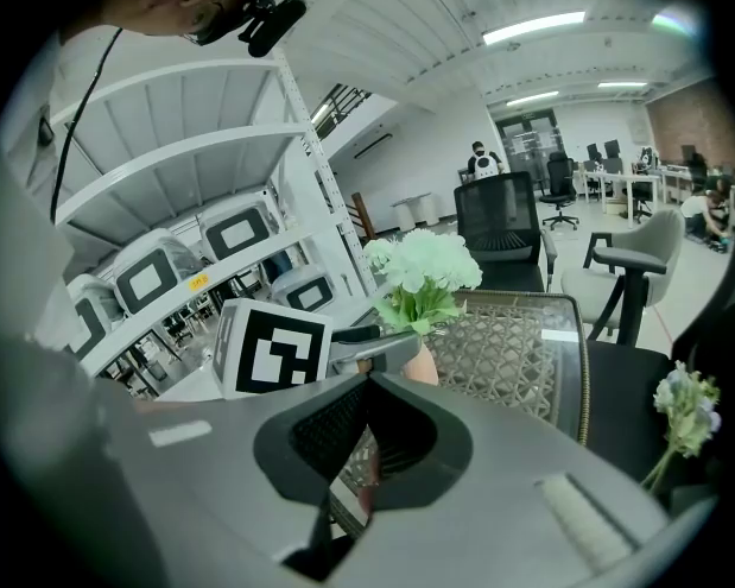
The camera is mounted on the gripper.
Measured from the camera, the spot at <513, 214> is 78.1 centimeters away.
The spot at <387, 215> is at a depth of 444.7 centimeters.
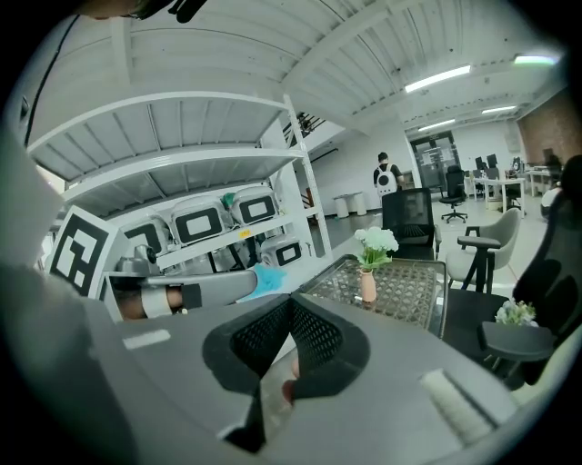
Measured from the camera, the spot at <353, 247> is 230.1 centimeters away.
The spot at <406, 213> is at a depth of 106.6 centimeters.
